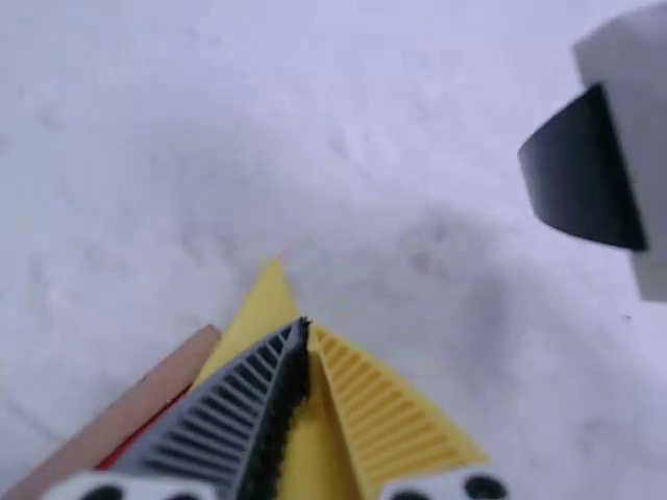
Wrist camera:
Q: Judging by depth only, is the point at x=98, y=196 nearer to the viewer than the point at x=488, y=28? Answer in JSON.
A: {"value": true}
Q: Judging by depth only, is the point at x=300, y=343 nearer to the viewer than the point at x=372, y=252? Answer in JSON.
A: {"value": true}
Q: Need depth of the point at x=502, y=128 from the camera. Report lengths in cm. Roughly is fine. Answer in JSON.
A: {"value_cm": 17}
